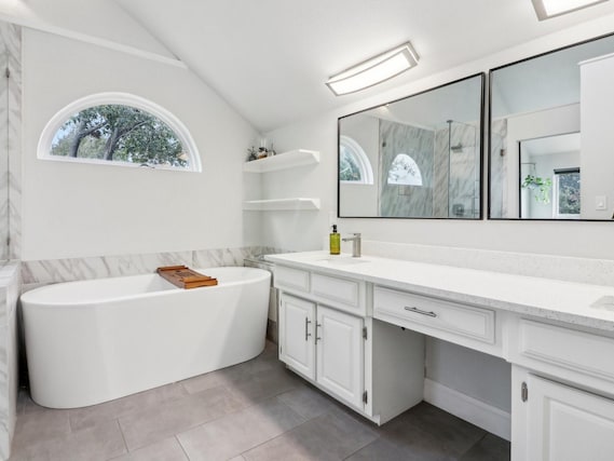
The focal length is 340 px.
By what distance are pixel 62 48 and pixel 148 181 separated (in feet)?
3.89

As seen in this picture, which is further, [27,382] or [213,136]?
[213,136]

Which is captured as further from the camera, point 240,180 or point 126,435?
point 240,180

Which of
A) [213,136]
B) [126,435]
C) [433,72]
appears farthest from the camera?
[213,136]

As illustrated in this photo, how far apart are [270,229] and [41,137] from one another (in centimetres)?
213

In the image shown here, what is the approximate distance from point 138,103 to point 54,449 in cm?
264

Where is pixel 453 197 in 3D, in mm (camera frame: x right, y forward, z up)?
(847, 2012, 194)

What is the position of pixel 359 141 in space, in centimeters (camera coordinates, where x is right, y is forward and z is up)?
(40, 262, 68)

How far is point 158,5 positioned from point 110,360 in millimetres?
2647

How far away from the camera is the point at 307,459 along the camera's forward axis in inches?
64.8

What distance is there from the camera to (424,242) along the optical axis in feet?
7.10

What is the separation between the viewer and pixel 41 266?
254 centimetres

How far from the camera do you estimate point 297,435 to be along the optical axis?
1.82 meters

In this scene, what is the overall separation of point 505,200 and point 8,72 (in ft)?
11.1

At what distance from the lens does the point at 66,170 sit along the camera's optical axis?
2640 millimetres

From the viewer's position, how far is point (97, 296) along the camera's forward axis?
8.95 feet

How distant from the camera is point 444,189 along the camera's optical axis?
2058mm

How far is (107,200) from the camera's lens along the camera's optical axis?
283 cm

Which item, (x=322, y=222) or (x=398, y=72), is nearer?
(x=398, y=72)

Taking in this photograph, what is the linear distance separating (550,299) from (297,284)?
1.38m

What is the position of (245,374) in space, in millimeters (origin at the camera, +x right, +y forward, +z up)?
(-463, 2532, -1073)

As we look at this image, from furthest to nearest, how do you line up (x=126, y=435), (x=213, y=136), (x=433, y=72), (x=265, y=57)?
(x=213, y=136) → (x=265, y=57) → (x=433, y=72) → (x=126, y=435)

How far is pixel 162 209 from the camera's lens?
10.2ft
